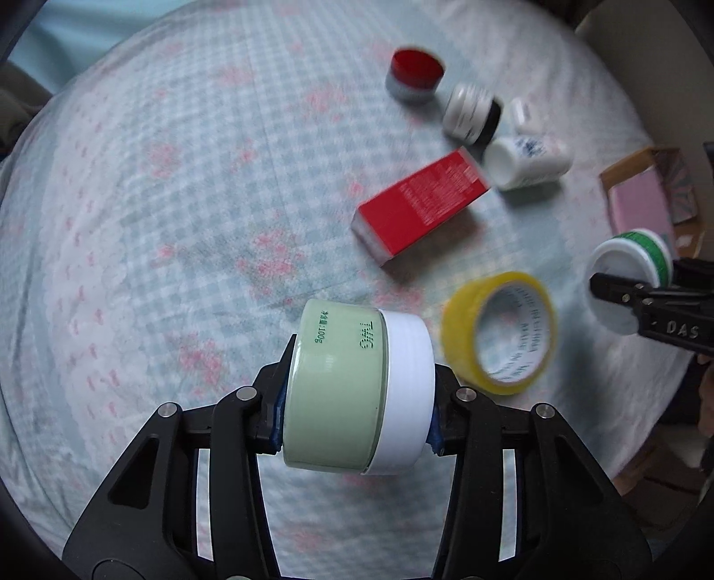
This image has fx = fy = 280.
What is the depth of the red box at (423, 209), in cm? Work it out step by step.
Actual size ≈ 4.0 cm
Opposite edges: (403, 179), (435, 227)
Apparent size = sqrt((435 - 403)^2 + (227 - 179)^2) = 58 px
Depth = focal length * actual size / apparent size = 280 * 4.0 / 58 = 19.3 cm
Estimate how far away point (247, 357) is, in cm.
19.0
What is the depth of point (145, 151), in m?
0.196
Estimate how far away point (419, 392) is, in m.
0.077
